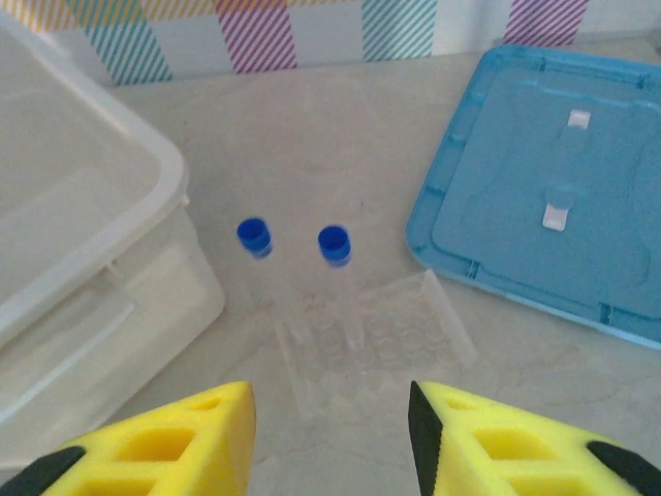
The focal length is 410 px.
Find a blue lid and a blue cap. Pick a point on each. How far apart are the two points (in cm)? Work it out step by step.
Blue lid: pixel (538, 207), depth ≈ 37.9 cm
Blue cap: pixel (253, 235), depth ≈ 20.0 cm
Offset across the image ≈ 23.8 cm
Depth offset = 37.9 - 20.0 = 17.9 cm
Total distance = sqrt(offset across the image^2 + depth offset^2) = sqrt(23.8^2 + 17.9^2) = 29.8 cm
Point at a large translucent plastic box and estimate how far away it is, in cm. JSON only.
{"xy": [108, 284], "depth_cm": 21.3}
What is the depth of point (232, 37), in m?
0.51
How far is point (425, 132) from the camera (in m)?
0.45
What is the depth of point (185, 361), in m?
0.34
